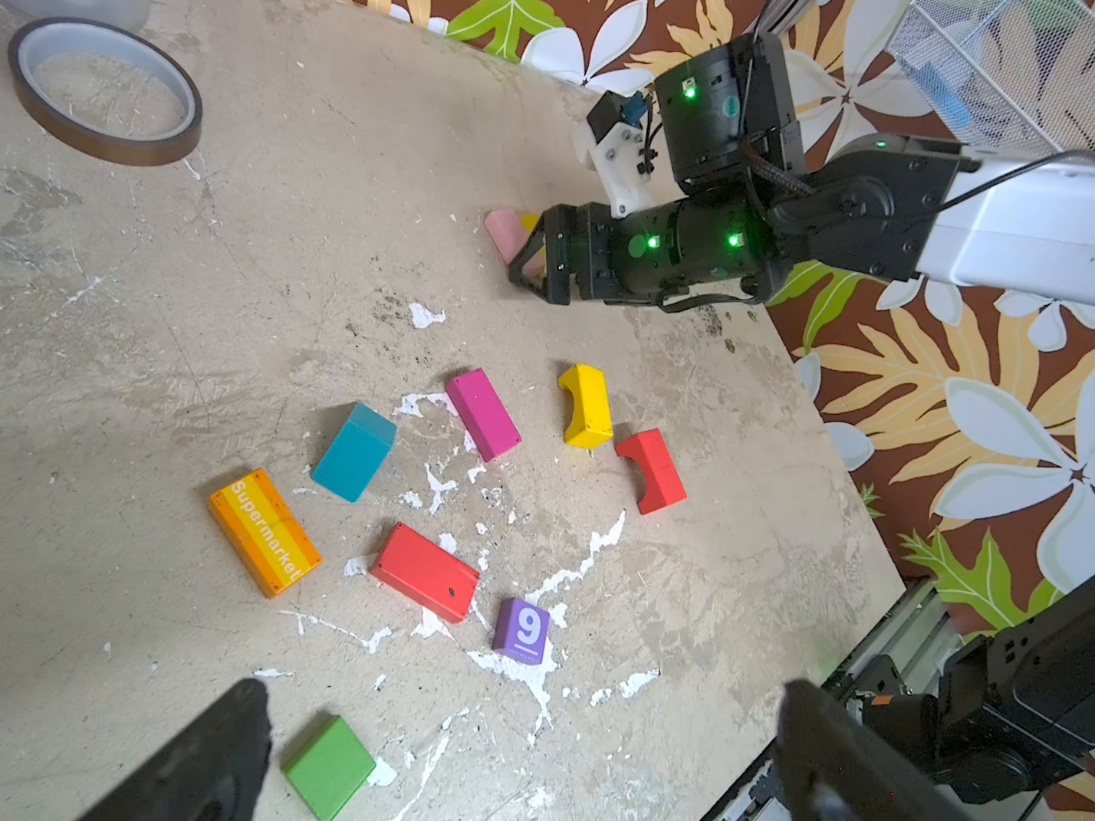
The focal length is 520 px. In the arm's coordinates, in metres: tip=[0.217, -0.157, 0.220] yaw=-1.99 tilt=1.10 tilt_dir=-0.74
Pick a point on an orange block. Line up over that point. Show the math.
Orange block: pixel (268, 538)
Going straight down, the gripper lands at: (287, 741)
Gap right in the image: about -0.030 m
Gap up in the image: about 0.083 m
Image right, in the arm's axes = (cos(yaw), sin(yaw)) = (cos(-1.99), sin(-1.99)) = (-0.407, -0.913)
Image up, in the arm's axes = (-sin(yaw), cos(yaw)) = (0.913, -0.407)
Move = gap right * image right + gap up * image up = -0.030 * (-0.407, -0.913) + 0.083 * (0.913, -0.407) = (0.088, -0.006) m
Goal = tip + move = (0.217, -0.157) + (0.088, -0.006) = (0.305, -0.163) m
Length of the move = sqrt(0.088^2 + (-0.006)^2) = 0.088 m
Lined up to begin with (within 0.02 m)? 0.088 >= 0.02, so no
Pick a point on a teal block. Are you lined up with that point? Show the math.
Teal block: pixel (355, 455)
Going straight down, the gripper lands at: (287, 741)
Gap right in the image: about 0.004 m
Gap up in the image: about 0.134 m
Image right, in the arm's axes = (cos(yaw), sin(yaw)) = (cos(-1.99), sin(-1.99)) = (-0.407, -0.913)
Image up, in the arm's axes = (-sin(yaw), cos(yaw)) = (0.913, -0.407)
Move = gap right * image right + gap up * image up = 0.004 * (-0.407, -0.913) + 0.134 * (0.913, -0.407) = (0.121, -0.058) m
Goal = tip + move = (0.217, -0.157) + (0.121, -0.058) = (0.338, -0.215) m
Length of the move = sqrt(0.121^2 + (-0.058)^2) = 0.134 m
Lined up (within 0.02 m)? 0.134 >= 0.02, so no
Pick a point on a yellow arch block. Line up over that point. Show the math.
Yellow arch block: pixel (590, 430)
Going straight down, the gripper lands at: (287, 741)
Gap right in the image: about 0.174 m
Gap up in the image: about 0.196 m
Image right, in the arm's axes = (cos(yaw), sin(yaw)) = (cos(-1.99), sin(-1.99)) = (-0.407, -0.913)
Image up, in the arm's axes = (-sin(yaw), cos(yaw)) = (0.913, -0.407)
Move = gap right * image right + gap up * image up = 0.174 * (-0.407, -0.913) + 0.196 * (0.913, -0.407) = (0.108, -0.239) m
Goal = tip + move = (0.217, -0.157) + (0.108, -0.239) = (0.325, -0.396) m
Length of the move = sqrt(0.108^2 + (-0.239)^2) = 0.262 m
Lined up to begin with (within 0.02 m)? 0.262 >= 0.02, so no
